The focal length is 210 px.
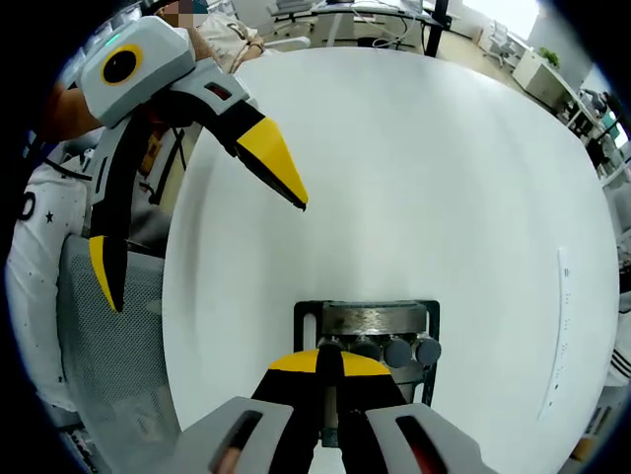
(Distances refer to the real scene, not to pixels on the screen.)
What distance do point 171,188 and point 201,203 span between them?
1.32m

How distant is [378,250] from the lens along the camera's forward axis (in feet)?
0.65

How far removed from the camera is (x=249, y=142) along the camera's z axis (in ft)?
0.28

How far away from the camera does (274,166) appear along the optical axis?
0.290ft

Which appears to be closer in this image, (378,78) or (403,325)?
(403,325)

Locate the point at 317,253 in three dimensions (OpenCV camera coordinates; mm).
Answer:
(-7, 2, 202)

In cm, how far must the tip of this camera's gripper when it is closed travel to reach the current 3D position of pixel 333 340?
1.3

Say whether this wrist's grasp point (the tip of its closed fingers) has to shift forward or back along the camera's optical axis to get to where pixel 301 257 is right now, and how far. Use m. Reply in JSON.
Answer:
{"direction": "forward", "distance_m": 0.077}

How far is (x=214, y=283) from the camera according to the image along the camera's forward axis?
204 millimetres

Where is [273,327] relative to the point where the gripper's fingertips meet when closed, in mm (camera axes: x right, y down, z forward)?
(-54, 13, 65)

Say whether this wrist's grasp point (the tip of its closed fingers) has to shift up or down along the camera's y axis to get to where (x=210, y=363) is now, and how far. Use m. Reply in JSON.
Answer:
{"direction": "down", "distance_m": 0.065}

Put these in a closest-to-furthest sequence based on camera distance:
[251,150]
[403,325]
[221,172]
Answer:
[251,150] → [403,325] → [221,172]

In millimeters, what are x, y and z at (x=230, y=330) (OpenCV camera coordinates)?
(-100, 83, 192)

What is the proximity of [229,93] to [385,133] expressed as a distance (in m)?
0.20

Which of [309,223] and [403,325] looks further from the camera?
[309,223]

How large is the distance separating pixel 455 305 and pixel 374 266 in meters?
0.10

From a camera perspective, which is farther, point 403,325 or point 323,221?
point 323,221

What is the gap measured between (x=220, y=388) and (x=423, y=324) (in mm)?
222

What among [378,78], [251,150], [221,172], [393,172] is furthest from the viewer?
[378,78]

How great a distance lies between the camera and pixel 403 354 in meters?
0.12

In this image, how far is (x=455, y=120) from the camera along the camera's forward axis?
0.23 meters

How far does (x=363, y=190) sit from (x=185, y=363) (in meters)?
0.29

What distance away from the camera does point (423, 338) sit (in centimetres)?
12.7

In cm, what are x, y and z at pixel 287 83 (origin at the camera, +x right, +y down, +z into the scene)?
(-6.5, -28.7, 27.0)

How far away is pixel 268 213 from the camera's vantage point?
216 mm

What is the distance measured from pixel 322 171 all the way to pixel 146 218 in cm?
30.6

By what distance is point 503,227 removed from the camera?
19.0cm
